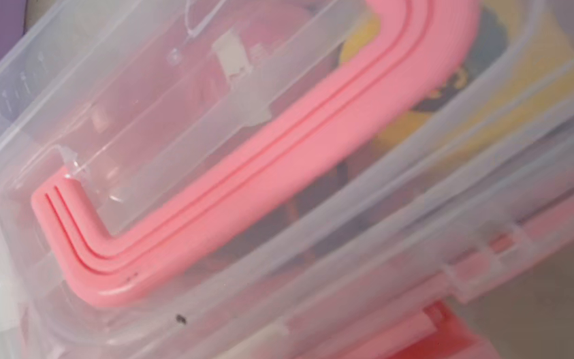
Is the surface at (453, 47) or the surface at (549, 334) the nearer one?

Comparing the surface at (453, 47) with the surface at (549, 334), the nearer to the camera is the surface at (453, 47).

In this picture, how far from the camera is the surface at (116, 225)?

From where the picture was taken, the surface at (116, 225) is about 5.2 in away.

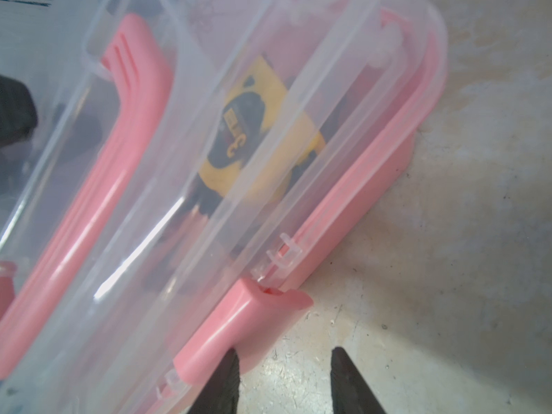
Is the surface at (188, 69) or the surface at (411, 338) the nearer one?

Comparing the surface at (188, 69) with the surface at (411, 338), the nearer to the camera is the surface at (188, 69).

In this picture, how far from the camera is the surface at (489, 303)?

From where the picture was taken, the surface at (489, 303) is about 4.5 in away.

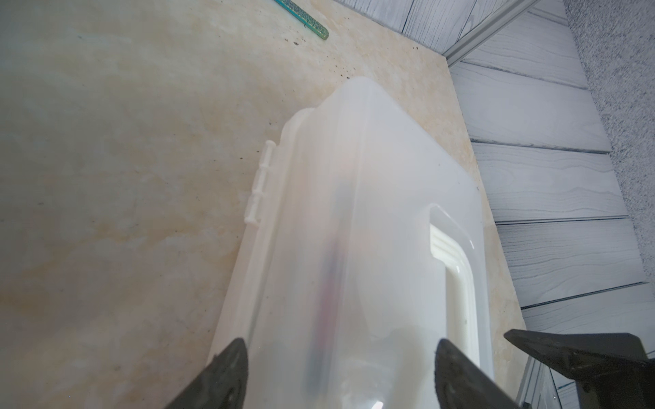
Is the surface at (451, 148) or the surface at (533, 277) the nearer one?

Comparing the surface at (451, 148) with the surface at (533, 277), the nearer to the camera is the surface at (451, 148).

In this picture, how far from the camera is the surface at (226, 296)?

From where the picture was taken, the surface at (226, 296) is about 6.5 in away.

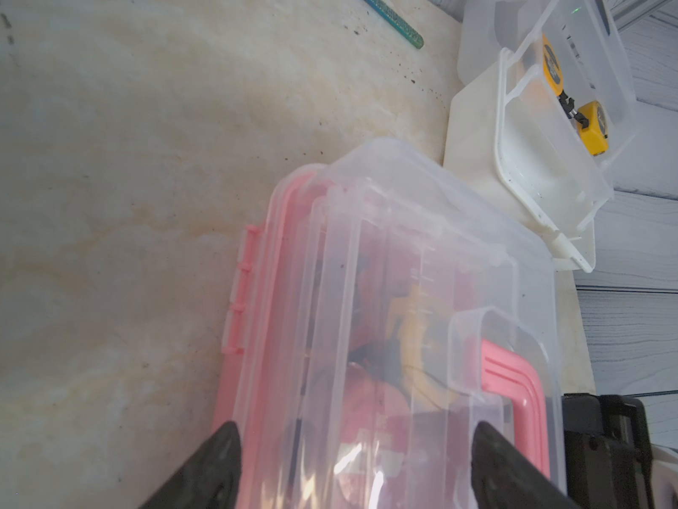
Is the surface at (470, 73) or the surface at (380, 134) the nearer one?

Comparing the surface at (470, 73) with the surface at (380, 134), the nearer to the camera is the surface at (380, 134).

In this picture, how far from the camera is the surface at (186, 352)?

From where the picture was taken, the surface at (186, 352) is about 6.2 in away.

